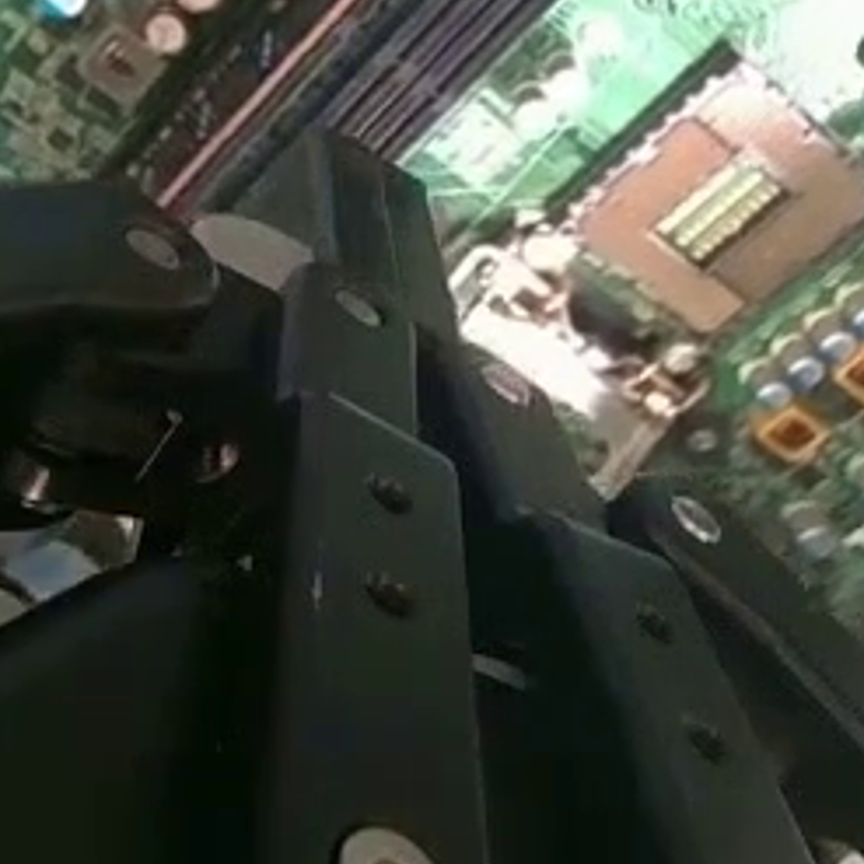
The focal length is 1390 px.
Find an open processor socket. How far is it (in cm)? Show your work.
Position in the image: (711, 197)
Edges: (647, 288), (806, 120)
Span in the image = √((806 - 647)² + (288 - 120)²) = 231 px
Physical span ≈ 3.9 cm
Depth = focal length × physical span / span in the image = 1390 × 3.9 / 231 = 23.5 cm
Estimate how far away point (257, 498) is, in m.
0.093
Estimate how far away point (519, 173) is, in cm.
23.6
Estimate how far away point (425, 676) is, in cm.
7.6
